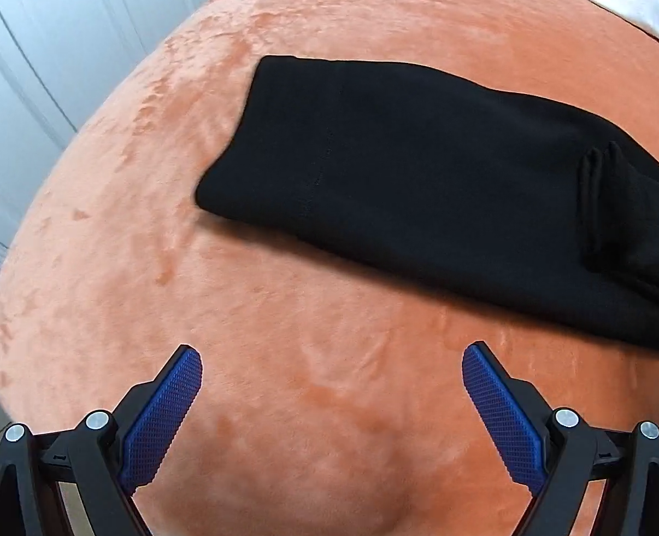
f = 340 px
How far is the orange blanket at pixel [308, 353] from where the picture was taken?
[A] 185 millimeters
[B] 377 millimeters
[A]

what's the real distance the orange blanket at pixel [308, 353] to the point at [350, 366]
24 millimeters.

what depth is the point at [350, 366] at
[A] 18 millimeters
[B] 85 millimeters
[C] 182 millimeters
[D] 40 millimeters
[C]

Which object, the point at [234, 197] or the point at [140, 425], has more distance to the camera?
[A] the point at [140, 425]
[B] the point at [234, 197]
[B]

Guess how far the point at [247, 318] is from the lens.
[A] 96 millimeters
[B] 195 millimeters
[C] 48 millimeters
[B]

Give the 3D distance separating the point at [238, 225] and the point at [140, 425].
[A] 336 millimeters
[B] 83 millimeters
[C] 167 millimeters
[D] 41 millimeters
[C]

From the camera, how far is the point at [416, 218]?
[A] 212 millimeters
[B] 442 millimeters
[A]

